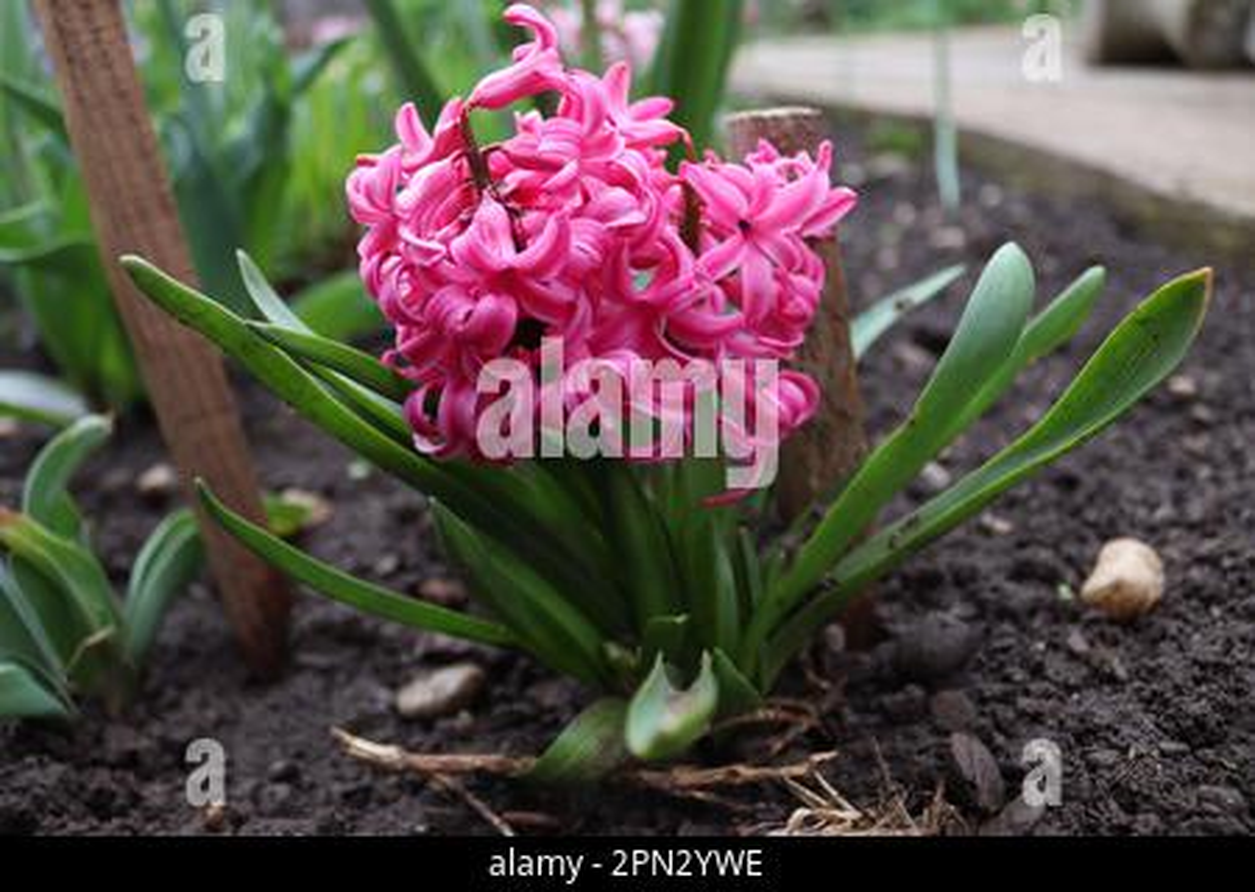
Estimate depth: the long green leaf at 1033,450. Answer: 73.4 cm
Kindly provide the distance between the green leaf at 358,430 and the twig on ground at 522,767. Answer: 15.8 cm
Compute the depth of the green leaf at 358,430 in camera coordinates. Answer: 70.0 cm
